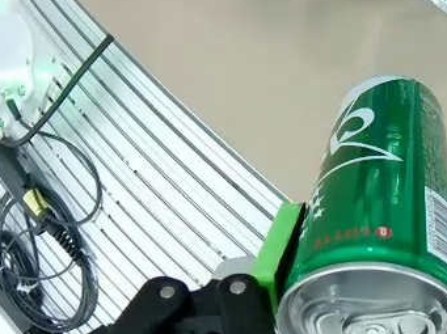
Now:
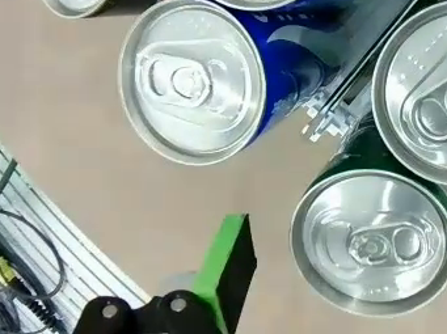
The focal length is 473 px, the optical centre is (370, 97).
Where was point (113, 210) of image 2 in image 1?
[194, 54]
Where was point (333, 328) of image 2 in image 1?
hidden
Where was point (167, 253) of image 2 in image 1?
[236, 85]
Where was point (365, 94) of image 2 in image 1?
out of view
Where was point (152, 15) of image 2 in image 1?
out of view
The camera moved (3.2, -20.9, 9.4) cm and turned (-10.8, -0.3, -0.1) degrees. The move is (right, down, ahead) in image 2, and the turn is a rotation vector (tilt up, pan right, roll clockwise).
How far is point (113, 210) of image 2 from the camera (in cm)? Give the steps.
In image 1: (194, 54)
Lens distortion: too large to triangulate
Depth by eye ~ 32.2 cm
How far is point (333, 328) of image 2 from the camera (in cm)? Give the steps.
In image 1: hidden, so can't triangulate
Depth by eye ~ 31.4 cm
